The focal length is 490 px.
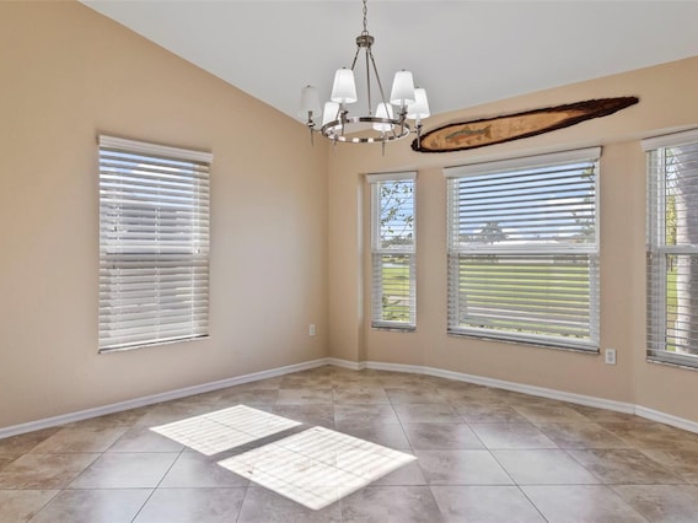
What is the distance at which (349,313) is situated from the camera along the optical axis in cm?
532

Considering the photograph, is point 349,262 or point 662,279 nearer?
point 662,279

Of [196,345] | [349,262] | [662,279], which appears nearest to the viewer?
[662,279]

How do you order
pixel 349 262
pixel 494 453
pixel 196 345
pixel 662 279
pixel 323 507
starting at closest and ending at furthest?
pixel 323 507
pixel 494 453
pixel 662 279
pixel 196 345
pixel 349 262

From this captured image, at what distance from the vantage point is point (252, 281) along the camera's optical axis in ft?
15.5

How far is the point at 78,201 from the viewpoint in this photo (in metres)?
3.57

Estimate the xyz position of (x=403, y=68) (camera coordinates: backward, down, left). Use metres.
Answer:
(-3.98, -1.58, -0.45)

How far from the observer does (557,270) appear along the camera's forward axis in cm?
427

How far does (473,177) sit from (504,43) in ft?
4.55

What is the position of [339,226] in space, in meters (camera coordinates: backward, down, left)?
(-5.36, -0.39, 0.10)

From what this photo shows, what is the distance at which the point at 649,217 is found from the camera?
12.1 ft

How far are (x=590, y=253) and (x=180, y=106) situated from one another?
369 cm

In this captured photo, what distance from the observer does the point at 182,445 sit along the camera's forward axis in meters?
3.15

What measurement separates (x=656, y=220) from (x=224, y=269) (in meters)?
3.58

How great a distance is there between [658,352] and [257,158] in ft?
12.4

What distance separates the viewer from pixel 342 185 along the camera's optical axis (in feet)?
17.5

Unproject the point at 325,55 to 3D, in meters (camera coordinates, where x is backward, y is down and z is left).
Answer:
(-3.96, -1.68, 0.20)

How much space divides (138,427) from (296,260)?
2.28 meters

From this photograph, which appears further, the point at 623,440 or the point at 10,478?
the point at 623,440

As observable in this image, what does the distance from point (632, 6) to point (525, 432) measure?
112 inches

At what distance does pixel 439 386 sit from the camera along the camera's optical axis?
458cm

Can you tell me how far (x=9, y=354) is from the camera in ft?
10.7
